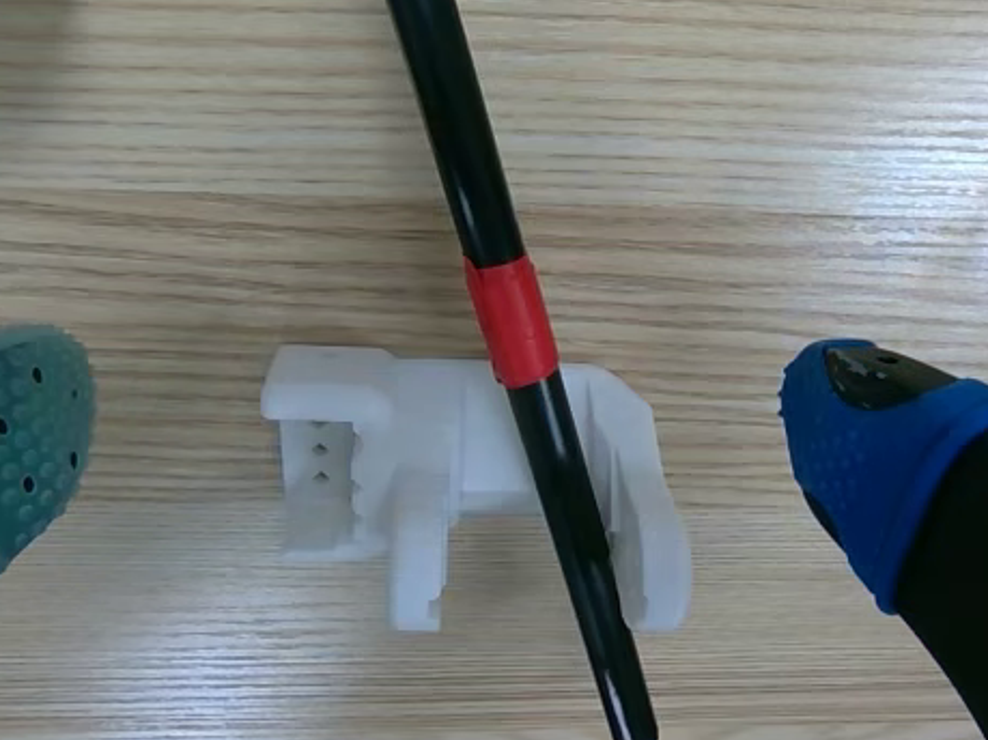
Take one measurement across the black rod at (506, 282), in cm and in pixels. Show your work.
Real size ≈ 1.3 cm
Opposite edges: (469, 294), (535, 274)
Size in pixels = √((535 - 469)² + (294 - 274)²) = 69 px
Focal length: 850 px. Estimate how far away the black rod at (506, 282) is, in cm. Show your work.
Depth = focal length · real size / size in pixels = 850 · 1.3 / 69 = 16.0 cm
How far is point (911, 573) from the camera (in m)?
0.094
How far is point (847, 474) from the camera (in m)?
0.101
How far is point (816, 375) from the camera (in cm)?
10.8
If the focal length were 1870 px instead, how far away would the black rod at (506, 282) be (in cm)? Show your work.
Depth = focal length · real size / size in pixels = 1870 · 1.3 / 69 = 35.2 cm
